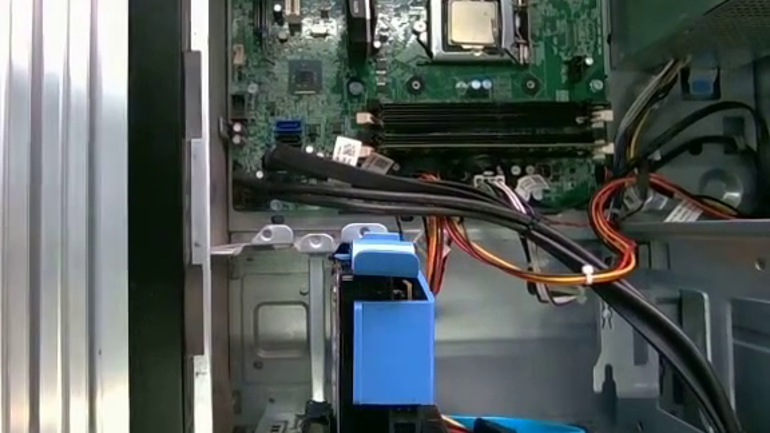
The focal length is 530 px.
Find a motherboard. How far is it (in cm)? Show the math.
Pixel: (417, 31)
Endpoints: (231, 47), (604, 47)
Size in the image = 604 - 231 = 373 px
True size ≈ 24.3 cm
Distance from the camera = focal length * true size / size in the image = 530 * 24.3 / 373 = 34.5 cm
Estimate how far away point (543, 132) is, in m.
0.329
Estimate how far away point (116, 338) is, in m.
0.348
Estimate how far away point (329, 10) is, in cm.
34.3
